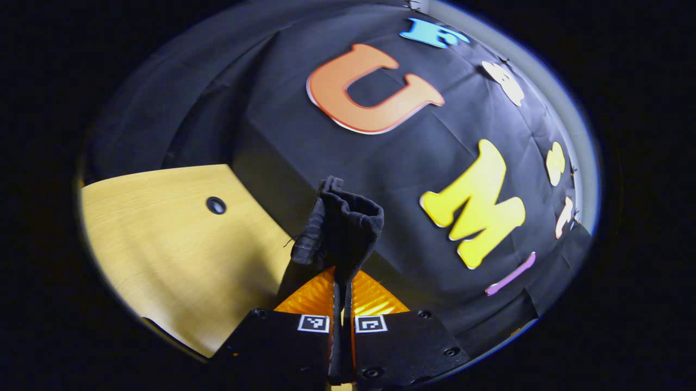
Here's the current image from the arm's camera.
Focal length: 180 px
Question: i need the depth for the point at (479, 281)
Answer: approximately 42.7 cm

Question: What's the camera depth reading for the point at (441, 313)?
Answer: approximately 49.7 cm

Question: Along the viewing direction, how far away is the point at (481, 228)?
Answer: approximately 38.9 cm

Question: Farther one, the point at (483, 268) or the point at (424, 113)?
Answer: the point at (483, 268)

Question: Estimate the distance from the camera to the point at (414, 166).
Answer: approximately 38.2 cm

